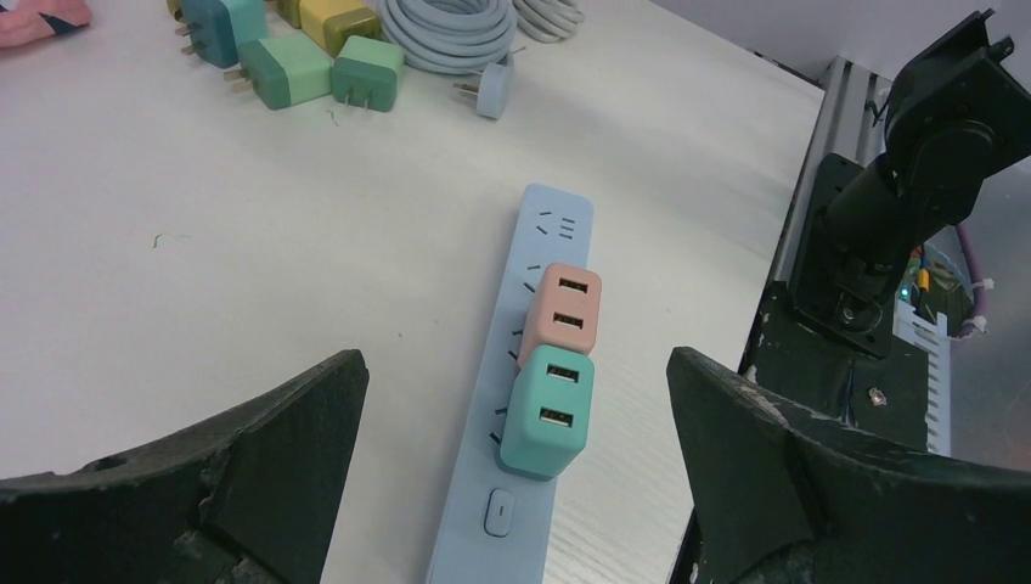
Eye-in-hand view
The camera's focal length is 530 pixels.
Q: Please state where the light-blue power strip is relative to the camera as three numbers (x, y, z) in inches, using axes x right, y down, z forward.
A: -0.7, 4.0, 7.9
